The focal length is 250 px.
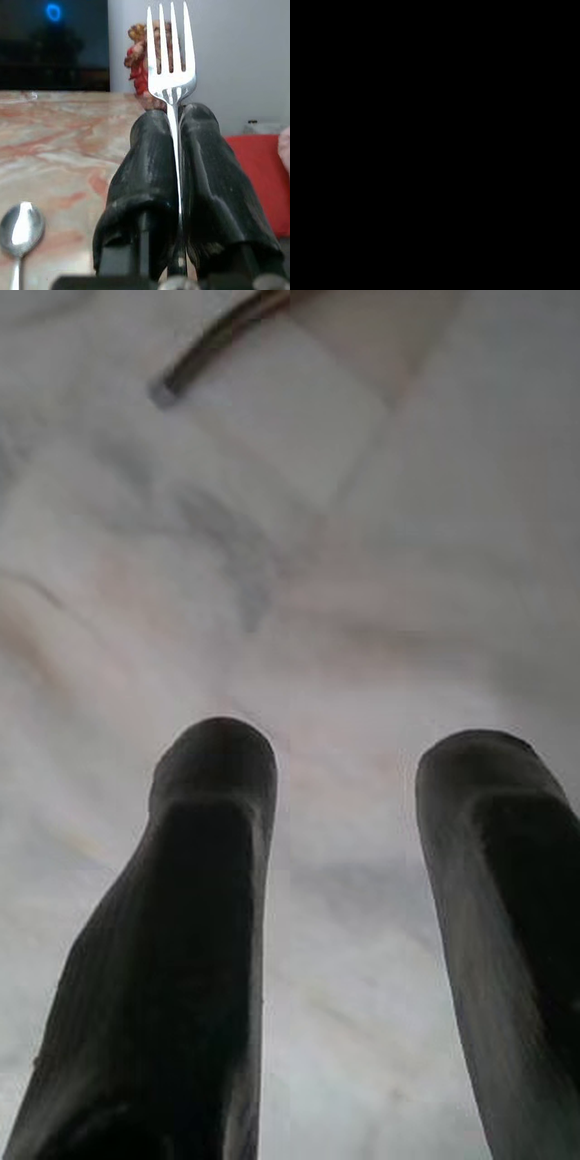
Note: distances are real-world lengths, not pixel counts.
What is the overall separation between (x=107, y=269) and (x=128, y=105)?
73.9 cm

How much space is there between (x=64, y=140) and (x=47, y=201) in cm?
20.1

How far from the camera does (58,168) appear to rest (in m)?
0.394

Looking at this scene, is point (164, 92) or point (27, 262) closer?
point (164, 92)

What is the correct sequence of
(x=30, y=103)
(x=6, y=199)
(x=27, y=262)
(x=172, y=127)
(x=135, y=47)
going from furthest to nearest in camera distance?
(x=135, y=47) → (x=30, y=103) → (x=6, y=199) → (x=27, y=262) → (x=172, y=127)

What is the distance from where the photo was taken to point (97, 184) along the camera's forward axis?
1.169 feet

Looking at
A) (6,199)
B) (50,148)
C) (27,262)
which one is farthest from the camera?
(50,148)

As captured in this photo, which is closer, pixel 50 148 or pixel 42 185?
pixel 42 185

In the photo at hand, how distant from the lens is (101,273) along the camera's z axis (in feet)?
0.213

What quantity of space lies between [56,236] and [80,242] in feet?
0.091

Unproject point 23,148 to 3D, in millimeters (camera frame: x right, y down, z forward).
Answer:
(-216, 7, 453)

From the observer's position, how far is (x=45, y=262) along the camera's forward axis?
23.4 centimetres

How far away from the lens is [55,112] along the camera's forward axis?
0.666 metres

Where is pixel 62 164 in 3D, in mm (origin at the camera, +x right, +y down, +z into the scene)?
(-132, 31, 407)

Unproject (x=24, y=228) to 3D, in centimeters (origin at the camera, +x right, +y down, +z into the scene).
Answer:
(-11.7, 8.1, 24.8)

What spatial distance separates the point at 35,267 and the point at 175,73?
0.216 m

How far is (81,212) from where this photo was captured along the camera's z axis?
299 millimetres

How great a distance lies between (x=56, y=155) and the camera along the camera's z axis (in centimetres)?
43.5

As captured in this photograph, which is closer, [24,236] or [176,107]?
[176,107]

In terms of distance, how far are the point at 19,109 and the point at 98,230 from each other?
690 millimetres

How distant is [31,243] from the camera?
0.241 metres

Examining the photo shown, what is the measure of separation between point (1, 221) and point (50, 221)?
0.054m

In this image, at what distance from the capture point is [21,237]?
24.1 cm
